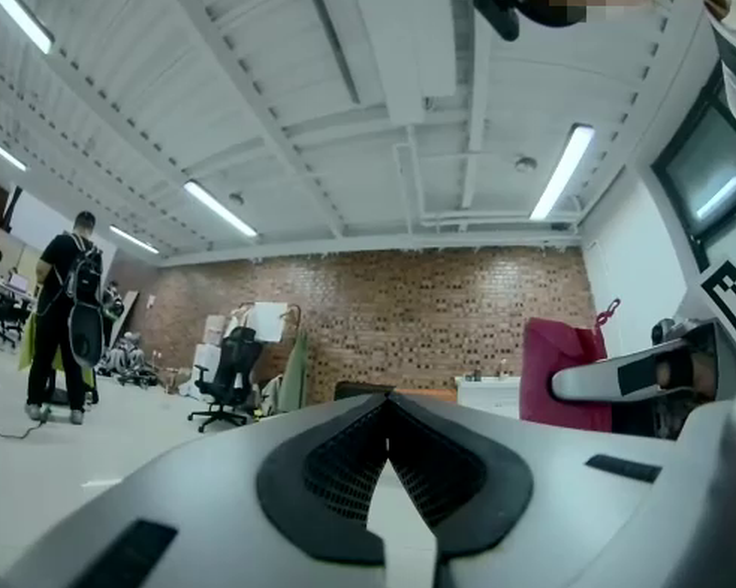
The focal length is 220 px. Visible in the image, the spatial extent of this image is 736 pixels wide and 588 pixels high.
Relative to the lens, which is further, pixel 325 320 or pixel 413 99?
pixel 325 320

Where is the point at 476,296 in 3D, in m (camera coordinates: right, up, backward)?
(1.314, -0.045, -2.573)

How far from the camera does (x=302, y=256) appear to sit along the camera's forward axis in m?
3.501

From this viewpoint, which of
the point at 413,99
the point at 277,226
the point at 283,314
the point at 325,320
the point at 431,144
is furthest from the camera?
the point at 277,226

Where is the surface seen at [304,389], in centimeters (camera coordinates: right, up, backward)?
(-73.9, -110.9, -249.4)

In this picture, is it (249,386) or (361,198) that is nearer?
(249,386)

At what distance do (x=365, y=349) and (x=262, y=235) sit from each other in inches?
110.91

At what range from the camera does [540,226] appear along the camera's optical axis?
2.524 m

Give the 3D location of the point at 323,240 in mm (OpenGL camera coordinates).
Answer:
(-697, 842, -3465)

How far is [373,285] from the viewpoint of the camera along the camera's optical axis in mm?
3000

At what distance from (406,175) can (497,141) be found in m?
1.022

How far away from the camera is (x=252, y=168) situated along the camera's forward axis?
2369 millimetres

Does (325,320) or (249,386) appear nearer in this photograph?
(249,386)

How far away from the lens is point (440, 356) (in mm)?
2485

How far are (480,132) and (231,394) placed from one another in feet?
11.114

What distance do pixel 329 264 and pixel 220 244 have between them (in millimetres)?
2747

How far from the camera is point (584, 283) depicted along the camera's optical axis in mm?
2194

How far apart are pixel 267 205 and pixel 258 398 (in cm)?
256.5

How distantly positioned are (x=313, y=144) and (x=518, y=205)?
2605mm

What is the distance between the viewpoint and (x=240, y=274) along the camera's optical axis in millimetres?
3781

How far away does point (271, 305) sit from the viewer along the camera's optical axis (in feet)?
9.318

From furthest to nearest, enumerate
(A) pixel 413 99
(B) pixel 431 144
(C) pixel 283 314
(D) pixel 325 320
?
1. (D) pixel 325 320
2. (C) pixel 283 314
3. (B) pixel 431 144
4. (A) pixel 413 99

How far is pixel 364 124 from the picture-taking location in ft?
5.810
